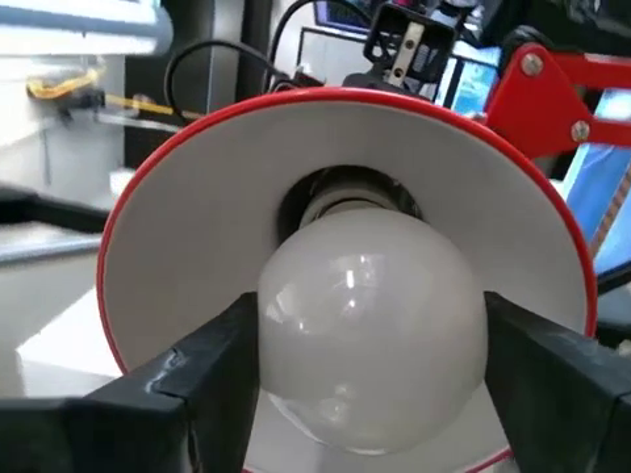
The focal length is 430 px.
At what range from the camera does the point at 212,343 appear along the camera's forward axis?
76 millimetres

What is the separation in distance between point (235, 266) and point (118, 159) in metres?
3.592

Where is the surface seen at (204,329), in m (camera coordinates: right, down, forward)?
(-0.022, 0.018, 0.084)

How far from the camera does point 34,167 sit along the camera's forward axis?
254.6 centimetres

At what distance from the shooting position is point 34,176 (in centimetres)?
256.0

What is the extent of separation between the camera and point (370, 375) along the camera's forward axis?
8.7cm

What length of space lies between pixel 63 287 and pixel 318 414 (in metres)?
0.591

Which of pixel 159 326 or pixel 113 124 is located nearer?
pixel 159 326

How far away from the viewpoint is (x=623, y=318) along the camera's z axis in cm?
62.1

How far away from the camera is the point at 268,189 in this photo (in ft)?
0.406

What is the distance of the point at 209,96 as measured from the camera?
3.100 m

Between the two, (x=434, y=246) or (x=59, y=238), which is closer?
(x=434, y=246)

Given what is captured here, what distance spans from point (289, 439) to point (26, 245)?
0.565m

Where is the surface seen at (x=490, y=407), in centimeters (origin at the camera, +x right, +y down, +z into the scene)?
(5.1, 5.0, 12.1)

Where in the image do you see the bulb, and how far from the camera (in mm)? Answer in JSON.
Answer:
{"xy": [371, 334], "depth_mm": 87}

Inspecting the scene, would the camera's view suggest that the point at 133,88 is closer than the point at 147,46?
No

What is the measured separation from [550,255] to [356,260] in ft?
0.174

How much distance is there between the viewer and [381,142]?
106mm
